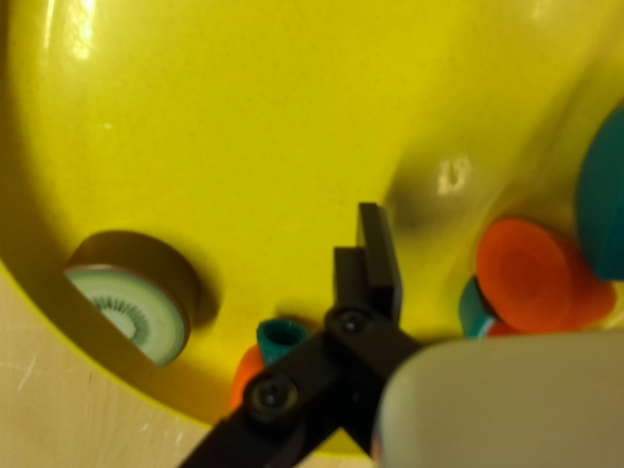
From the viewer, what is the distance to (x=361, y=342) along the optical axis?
0.10 metres

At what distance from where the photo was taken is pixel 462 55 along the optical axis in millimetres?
143

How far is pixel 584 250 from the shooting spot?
0.503ft

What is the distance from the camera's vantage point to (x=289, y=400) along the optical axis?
9.1cm

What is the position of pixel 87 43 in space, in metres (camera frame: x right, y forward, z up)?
(-0.064, 0.144, 0.054)

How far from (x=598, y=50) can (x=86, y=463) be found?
29.2cm

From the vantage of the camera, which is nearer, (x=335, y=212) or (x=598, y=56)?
(x=598, y=56)

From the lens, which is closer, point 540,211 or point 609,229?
point 609,229

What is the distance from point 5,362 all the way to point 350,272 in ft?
0.60

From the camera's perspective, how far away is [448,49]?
0.14 meters

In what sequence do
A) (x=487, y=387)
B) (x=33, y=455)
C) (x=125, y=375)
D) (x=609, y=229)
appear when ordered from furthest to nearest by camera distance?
1. (x=33, y=455)
2. (x=125, y=375)
3. (x=609, y=229)
4. (x=487, y=387)

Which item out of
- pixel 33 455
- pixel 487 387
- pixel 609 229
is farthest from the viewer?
pixel 33 455

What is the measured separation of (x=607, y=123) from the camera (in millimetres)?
148

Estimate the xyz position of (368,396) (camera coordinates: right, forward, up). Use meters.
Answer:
(0.012, 0.104, -0.034)

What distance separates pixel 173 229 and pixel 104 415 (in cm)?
12.1

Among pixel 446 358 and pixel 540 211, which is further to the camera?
pixel 540 211

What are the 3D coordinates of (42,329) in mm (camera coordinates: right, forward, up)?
(-113, 212, -40)

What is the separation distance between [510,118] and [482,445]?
11.5 centimetres

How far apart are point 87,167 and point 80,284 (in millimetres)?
39

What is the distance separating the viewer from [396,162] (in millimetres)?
162

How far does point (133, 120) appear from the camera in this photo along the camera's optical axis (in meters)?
0.16

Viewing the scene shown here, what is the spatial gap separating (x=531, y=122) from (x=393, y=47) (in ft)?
0.16

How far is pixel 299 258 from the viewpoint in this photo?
0.18 metres
